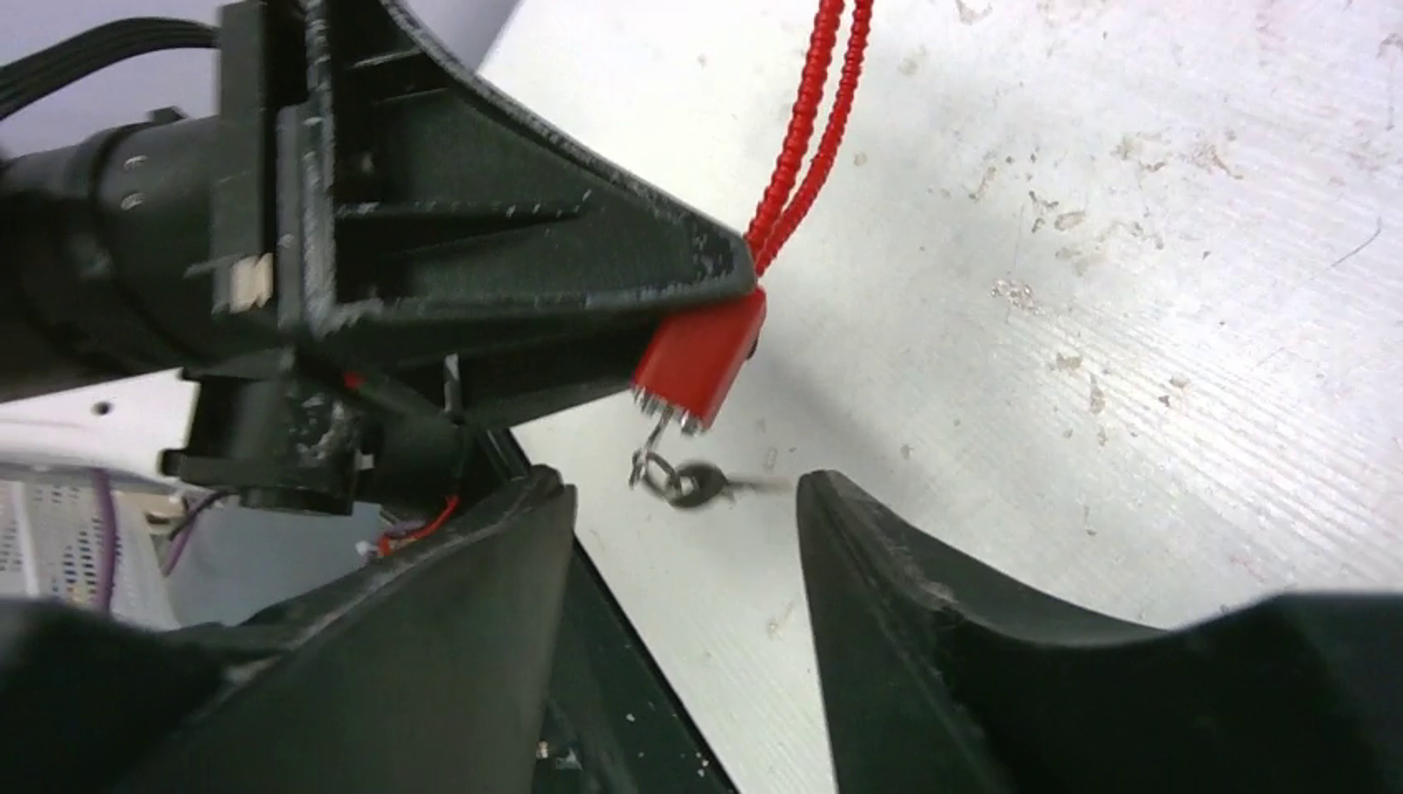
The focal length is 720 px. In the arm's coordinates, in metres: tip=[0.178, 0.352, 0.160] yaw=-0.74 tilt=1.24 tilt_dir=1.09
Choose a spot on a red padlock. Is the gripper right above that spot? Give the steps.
Red padlock: pixel (702, 356)
Going straight down, the gripper lands at: (942, 538)
Error right in the picture ~ 0.010 m (measured in the arm's xy plane; from this camera angle, the point appears left of the landing spot)
Error up in the picture ~ 0.024 m
Picture right, in the arm's axes = (cos(yaw), sin(yaw)) = (cos(-0.74), sin(-0.74)) = (0.738, -0.674)
Picture up, in the arm's axes = (-sin(yaw), cos(yaw)) = (0.674, 0.738)
Move = error right * picture right + error up * picture up = 0.010 * (0.738, -0.674) + 0.024 * (0.674, 0.738) = (0.024, 0.011) m
New position = tip + move = (0.178, 0.352) + (0.024, 0.011) = (0.202, 0.363) m
Distance to move = sqrt(0.024**2 + 0.011**2) = 0.026 m
Lined up (within 0.02 m)? 0.026 >= 0.02, so no
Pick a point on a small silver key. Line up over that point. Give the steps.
Small silver key: pixel (695, 483)
Going straight down, the gripper lands at: (942, 538)
Error right in the picture ~ -0.117 m
Error up in the picture ~ 0.032 m
Picture right, in the arm's axes = (cos(yaw), sin(yaw)) = (cos(-0.74), sin(-0.74)) = (0.738, -0.674)
Picture up, in the arm's axes = (-sin(yaw), cos(yaw)) = (0.674, 0.738)
Move = error right * picture right + error up * picture up = -0.117 * (0.738, -0.674) + 0.032 * (0.674, 0.738) = (-0.065, 0.102) m
New position = tip + move = (0.178, 0.352) + (-0.065, 0.102) = (0.113, 0.454) m
Distance to move = sqrt((-0.065)**2 + 0.102**2) = 0.121 m
Lined up before moving (within 0.02 m)? 0.121 >= 0.02, so no
